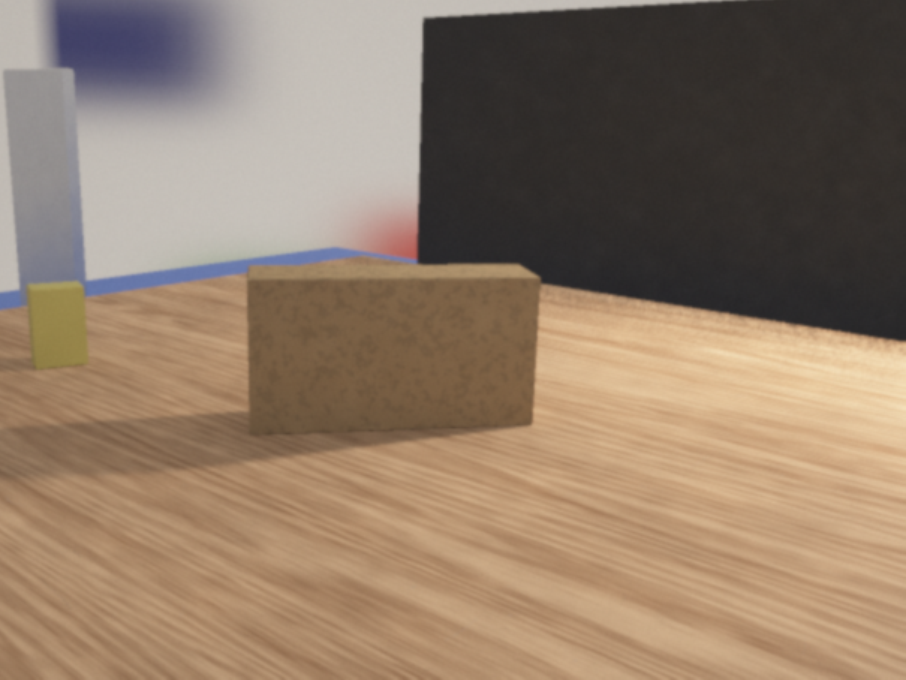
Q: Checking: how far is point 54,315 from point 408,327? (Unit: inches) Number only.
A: 9.4
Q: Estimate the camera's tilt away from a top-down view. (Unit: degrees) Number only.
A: 76
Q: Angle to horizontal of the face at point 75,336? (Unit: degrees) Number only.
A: 90
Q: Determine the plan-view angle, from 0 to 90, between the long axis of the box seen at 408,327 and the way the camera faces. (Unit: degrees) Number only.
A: 78
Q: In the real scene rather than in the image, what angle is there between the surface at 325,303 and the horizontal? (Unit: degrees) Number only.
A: 90
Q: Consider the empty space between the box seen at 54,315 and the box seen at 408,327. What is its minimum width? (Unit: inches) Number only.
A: 5.6
